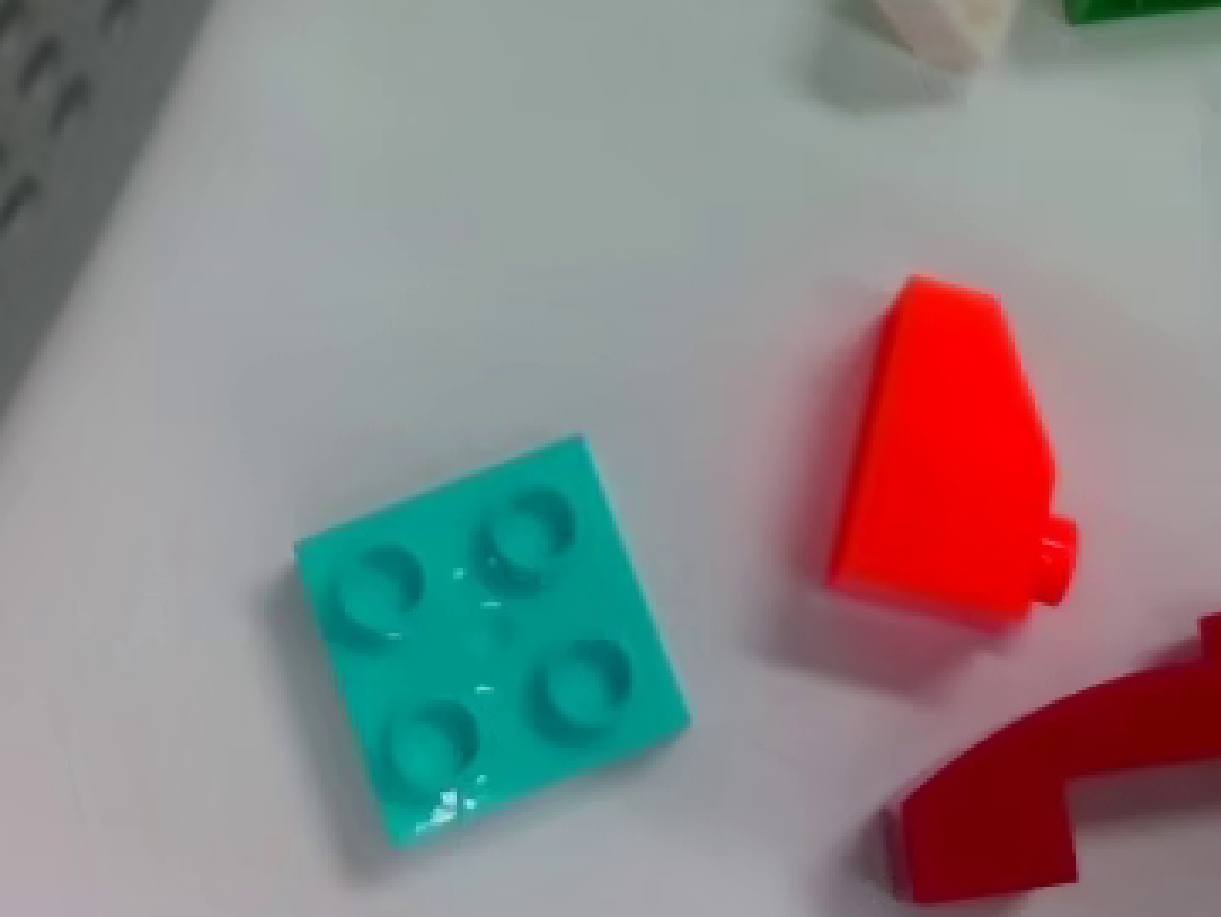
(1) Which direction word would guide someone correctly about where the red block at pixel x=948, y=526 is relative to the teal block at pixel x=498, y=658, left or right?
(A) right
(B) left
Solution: A
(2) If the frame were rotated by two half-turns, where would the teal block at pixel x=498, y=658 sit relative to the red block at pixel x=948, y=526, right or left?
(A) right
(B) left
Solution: B
